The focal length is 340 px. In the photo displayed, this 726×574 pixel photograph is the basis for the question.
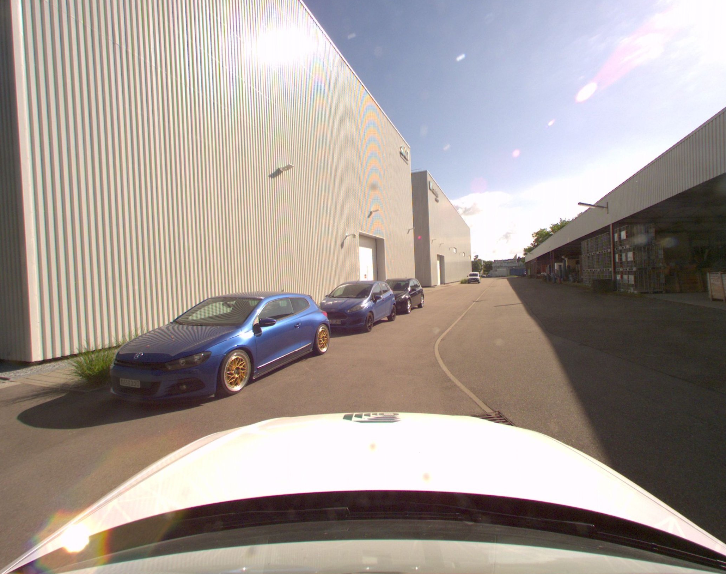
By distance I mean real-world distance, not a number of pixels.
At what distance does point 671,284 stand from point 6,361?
2403 centimetres

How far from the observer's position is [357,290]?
1203cm

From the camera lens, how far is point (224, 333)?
16.2 ft

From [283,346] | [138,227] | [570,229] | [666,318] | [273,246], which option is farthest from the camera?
[570,229]

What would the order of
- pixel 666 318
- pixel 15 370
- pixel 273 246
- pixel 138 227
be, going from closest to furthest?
pixel 15 370 < pixel 138 227 < pixel 666 318 < pixel 273 246

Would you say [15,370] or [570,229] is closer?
[15,370]

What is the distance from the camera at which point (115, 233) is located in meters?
8.05

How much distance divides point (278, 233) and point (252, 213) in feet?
5.17

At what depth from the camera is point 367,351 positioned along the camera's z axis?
7.37 meters

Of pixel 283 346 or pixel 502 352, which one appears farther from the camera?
pixel 502 352

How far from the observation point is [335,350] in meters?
7.59

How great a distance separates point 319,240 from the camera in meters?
16.9

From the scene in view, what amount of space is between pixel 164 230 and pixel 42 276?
2.92 meters

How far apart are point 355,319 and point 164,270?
5.26m

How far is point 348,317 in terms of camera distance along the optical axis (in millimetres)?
9499

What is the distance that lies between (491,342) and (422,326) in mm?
3243

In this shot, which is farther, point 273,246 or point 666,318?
point 273,246

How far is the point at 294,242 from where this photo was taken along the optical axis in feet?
48.9

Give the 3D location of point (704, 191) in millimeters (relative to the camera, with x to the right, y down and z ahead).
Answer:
(18574, -5162, 18391)

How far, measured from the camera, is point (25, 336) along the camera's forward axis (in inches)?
262

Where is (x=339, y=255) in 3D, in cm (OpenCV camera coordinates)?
(-133, -172, 1889)

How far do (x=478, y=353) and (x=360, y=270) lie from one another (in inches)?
670

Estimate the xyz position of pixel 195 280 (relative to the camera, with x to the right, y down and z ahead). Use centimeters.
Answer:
(-492, -19, 1008)
